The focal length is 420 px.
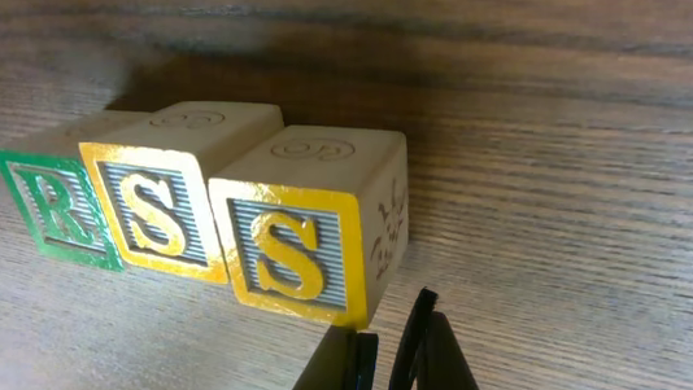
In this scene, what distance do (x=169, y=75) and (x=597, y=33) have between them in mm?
100

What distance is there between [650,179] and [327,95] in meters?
0.07

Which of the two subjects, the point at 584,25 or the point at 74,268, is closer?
the point at 584,25

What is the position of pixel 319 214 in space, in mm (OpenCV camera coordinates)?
(-5, 3, 75)

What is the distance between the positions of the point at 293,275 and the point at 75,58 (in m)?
0.09

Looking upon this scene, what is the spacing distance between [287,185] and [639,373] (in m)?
0.10

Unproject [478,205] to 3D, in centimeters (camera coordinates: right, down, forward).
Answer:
(3.0, 0.2, 9.6)

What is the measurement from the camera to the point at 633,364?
3.89 inches

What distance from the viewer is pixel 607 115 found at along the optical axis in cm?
7.7

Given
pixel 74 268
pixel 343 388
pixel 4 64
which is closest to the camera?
pixel 343 388

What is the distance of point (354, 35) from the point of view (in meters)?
0.09

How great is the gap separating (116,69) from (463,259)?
0.11 m

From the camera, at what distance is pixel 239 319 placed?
0.15 meters

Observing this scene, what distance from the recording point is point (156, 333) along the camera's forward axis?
17.4cm

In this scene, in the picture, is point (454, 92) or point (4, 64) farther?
point (4, 64)

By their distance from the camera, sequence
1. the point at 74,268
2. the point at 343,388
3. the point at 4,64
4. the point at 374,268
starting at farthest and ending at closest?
the point at 74,268 → the point at 4,64 → the point at 374,268 → the point at 343,388

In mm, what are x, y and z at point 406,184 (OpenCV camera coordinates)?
(14, -2, 95)

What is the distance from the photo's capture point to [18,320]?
218 mm

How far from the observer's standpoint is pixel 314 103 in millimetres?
99

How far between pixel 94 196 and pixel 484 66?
0.291 feet

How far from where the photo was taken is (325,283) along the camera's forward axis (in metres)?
0.08

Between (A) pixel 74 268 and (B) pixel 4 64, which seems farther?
(A) pixel 74 268

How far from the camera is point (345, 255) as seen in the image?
0.253ft
